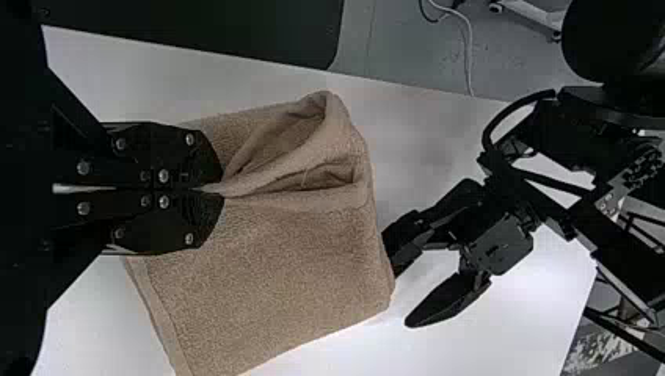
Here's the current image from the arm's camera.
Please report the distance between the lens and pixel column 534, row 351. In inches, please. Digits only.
23.1

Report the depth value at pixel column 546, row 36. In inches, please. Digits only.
59.0

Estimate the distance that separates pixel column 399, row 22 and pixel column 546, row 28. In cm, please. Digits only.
78.2

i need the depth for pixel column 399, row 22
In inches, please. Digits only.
46.3

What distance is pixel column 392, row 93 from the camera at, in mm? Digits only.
317

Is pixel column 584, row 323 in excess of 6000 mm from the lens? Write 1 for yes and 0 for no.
0

